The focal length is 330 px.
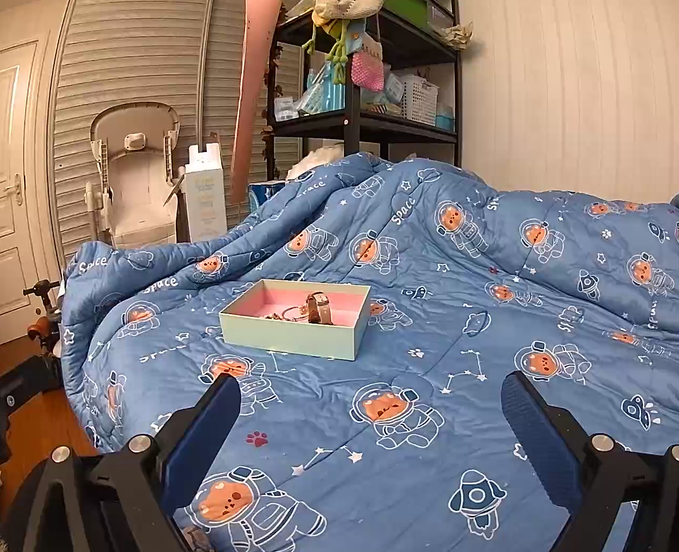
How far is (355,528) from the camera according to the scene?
18.6 centimetres

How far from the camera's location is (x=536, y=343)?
403mm

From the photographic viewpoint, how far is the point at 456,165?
150.9cm

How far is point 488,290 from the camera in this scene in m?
0.593

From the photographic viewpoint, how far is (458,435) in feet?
0.915

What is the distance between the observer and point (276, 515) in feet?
0.646

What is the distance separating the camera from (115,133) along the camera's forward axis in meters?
1.196

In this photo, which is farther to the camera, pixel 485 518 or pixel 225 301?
pixel 225 301

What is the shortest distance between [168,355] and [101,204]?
1.294 m

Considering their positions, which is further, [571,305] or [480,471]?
[571,305]

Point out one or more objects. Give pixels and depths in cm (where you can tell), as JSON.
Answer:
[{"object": "blue quilt", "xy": [528, 340], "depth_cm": 41.2}, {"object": "box", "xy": [293, 335], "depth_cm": 42.5}, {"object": "strap-like band", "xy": [319, 308]}]

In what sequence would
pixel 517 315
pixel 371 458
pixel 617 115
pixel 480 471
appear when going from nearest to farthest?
pixel 480 471 → pixel 371 458 → pixel 517 315 → pixel 617 115

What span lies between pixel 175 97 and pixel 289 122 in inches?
34.32

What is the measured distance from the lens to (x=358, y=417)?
319mm

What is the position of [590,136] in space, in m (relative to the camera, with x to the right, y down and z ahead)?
(1.058, -0.610, 0.994)

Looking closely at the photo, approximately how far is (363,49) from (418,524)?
1.116 m

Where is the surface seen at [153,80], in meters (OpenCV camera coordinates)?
(-1.030, -1.040, 1.307)

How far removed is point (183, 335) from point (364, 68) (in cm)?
90.5
